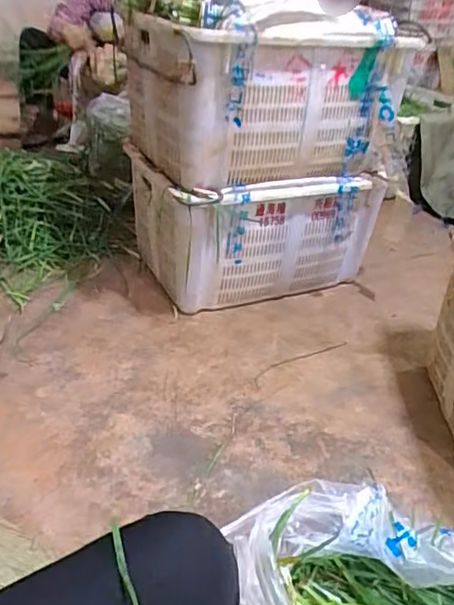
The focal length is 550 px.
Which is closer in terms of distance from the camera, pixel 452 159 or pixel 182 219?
pixel 182 219

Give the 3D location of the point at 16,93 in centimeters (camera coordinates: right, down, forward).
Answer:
(-82.8, -82.5, 219.3)

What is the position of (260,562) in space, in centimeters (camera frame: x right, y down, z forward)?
(4.7, 36.2, 76.8)

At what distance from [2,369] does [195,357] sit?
446mm

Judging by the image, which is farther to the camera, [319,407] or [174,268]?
[174,268]

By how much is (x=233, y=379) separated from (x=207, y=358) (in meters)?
0.091

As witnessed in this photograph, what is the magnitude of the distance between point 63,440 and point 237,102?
0.786 metres

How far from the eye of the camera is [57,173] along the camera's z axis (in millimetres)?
1879

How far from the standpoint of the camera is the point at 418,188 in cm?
228.8

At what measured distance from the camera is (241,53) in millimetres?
1078

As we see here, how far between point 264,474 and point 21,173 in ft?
4.097

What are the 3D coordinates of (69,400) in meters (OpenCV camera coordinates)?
(-0.339, 0.211, 1.199)

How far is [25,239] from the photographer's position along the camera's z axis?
1.709 m

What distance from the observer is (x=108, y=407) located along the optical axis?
1.194 m

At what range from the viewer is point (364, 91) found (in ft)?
4.268

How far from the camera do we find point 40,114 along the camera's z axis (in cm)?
245.0

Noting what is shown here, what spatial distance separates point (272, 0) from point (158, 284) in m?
0.801

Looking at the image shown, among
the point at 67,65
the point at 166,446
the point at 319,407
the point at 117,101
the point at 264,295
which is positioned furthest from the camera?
the point at 67,65

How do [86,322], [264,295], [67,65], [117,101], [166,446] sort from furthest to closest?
[67,65]
[117,101]
[264,295]
[86,322]
[166,446]

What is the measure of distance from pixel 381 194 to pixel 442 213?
3.146ft

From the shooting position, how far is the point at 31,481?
1012mm

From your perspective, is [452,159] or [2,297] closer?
[2,297]

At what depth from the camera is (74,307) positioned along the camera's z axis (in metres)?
1.488
